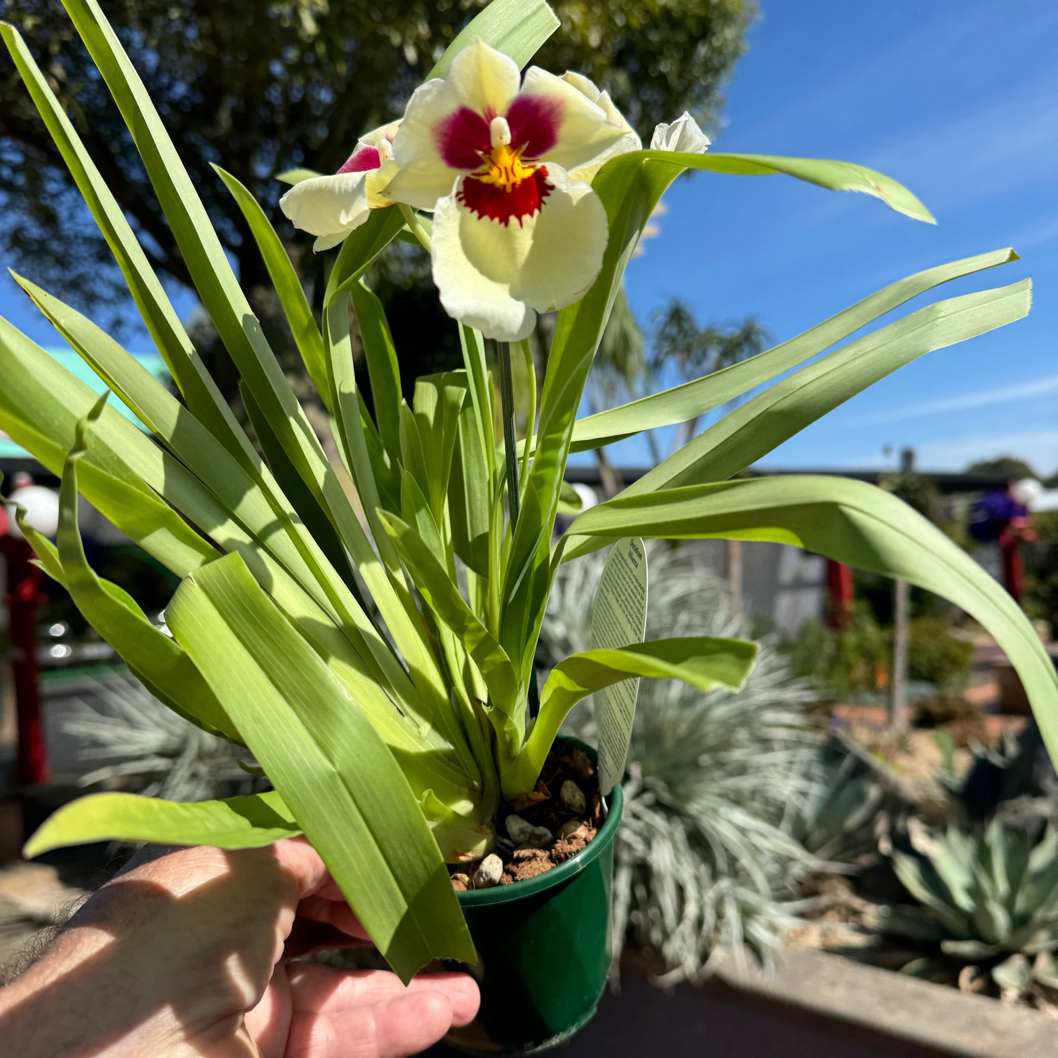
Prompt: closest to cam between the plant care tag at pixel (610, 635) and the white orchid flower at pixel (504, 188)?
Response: the white orchid flower

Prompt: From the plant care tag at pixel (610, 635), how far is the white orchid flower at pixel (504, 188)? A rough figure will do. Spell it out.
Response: seven inches

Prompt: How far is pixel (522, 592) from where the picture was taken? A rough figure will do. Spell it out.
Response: fifteen inches

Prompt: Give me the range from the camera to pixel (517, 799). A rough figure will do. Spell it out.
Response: sixteen inches

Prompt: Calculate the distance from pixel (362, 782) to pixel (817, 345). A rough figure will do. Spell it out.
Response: nine inches

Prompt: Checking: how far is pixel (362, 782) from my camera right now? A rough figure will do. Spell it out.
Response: twelve inches

